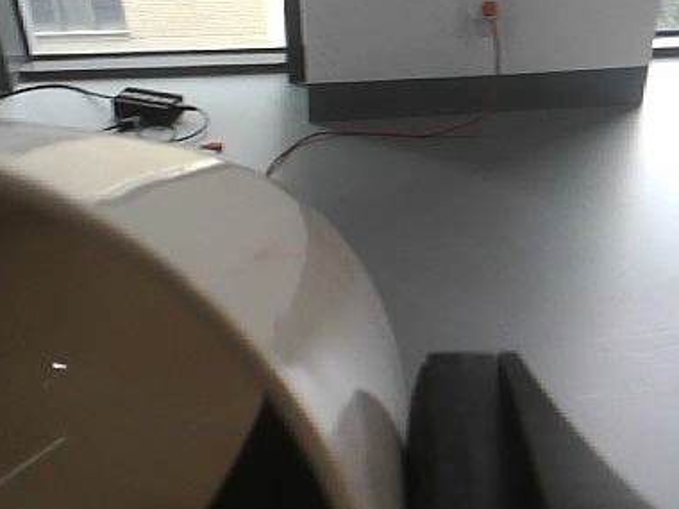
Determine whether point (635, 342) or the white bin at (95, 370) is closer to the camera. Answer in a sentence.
The white bin at (95, 370) is in front.
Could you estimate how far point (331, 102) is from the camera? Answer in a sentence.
Point (331, 102) sits about 221cm away.
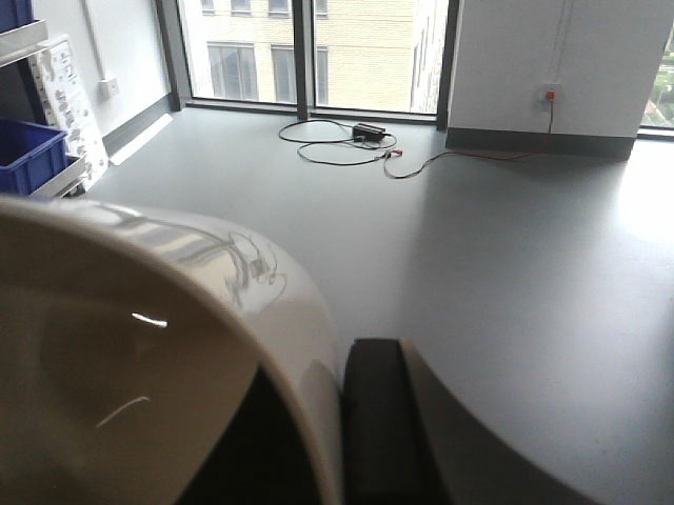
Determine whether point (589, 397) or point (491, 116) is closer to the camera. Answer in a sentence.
Point (589, 397) is in front.
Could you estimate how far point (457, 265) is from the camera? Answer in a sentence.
Point (457, 265) sits about 185cm away.
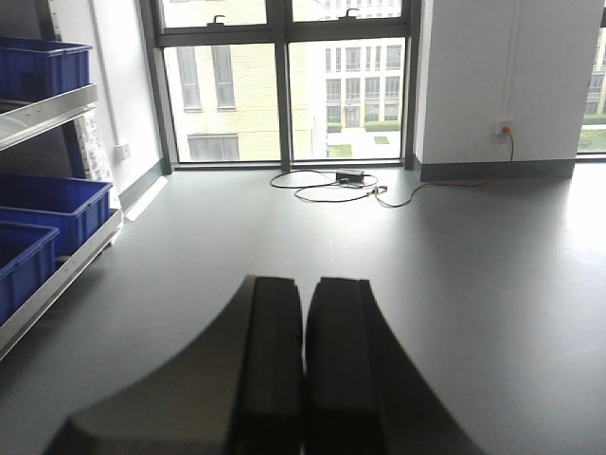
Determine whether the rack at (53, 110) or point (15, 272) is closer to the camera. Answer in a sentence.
Point (15, 272) is in front.
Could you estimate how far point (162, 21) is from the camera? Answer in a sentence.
Point (162, 21) sits about 291cm away.
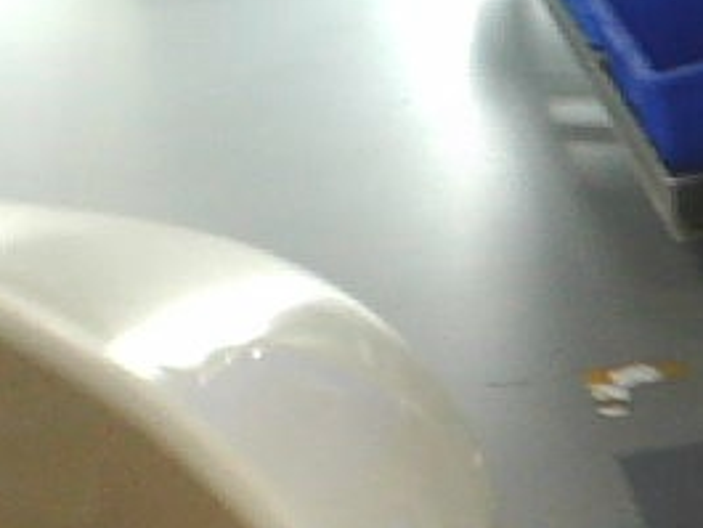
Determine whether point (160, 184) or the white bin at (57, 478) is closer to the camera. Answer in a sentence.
The white bin at (57, 478) is in front.
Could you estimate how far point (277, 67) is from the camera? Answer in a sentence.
Point (277, 67) sits about 263cm away.
